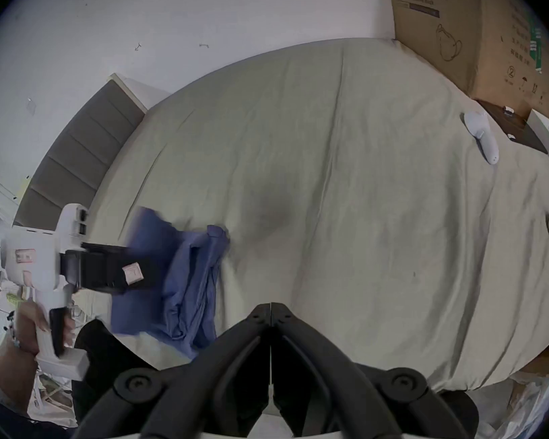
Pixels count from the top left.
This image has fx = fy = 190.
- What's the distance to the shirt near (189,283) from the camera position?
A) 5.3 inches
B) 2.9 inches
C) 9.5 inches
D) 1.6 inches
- C
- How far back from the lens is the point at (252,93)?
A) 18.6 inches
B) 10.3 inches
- A
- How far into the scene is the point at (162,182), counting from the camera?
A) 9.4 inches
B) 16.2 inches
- B
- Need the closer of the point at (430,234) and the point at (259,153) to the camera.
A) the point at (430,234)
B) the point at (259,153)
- A
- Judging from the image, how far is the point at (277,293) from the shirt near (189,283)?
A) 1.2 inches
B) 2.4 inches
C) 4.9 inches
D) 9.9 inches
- C
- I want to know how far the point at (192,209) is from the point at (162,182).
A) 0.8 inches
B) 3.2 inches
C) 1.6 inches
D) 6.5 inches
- D
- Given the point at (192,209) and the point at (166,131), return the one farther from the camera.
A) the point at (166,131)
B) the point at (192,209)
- A
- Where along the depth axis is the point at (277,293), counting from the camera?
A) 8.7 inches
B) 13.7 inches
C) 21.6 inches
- A
